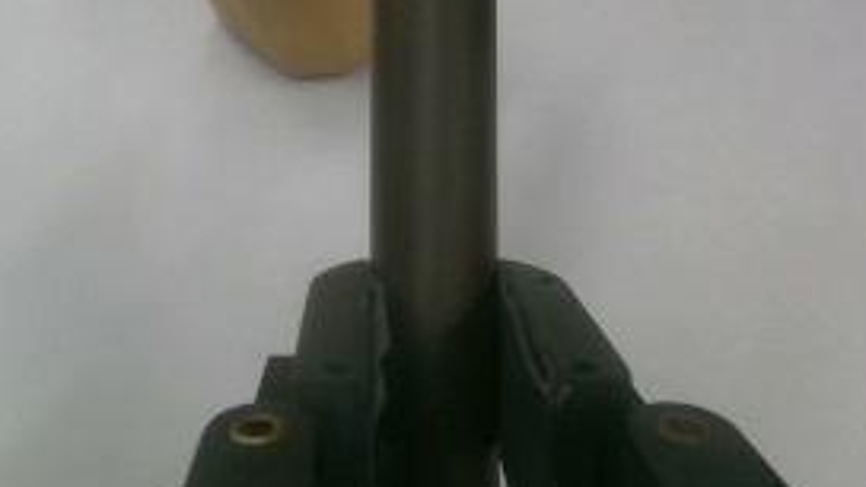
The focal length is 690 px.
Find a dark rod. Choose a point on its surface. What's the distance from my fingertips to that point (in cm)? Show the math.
Where the fingertips would meet: at (426, 323), depth ≈ 11.4 cm
Dark rod: at (434, 74), depth ≈ 8.6 cm
Ahead = object depth - fingertip depth = 8.6 - 11.4 = -2.8 cm
Right of the fingertips ≈ -0.1 cm
Down from the fingertips ≈ -3.3 cm
Straight-line distance = √(ahead² + right² + down²) = √((-2.8)² + (-0.1)² + (-3.3)²) = 4.3 cm
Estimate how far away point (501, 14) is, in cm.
26.2
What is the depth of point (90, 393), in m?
0.194
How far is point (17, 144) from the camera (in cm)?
23.1
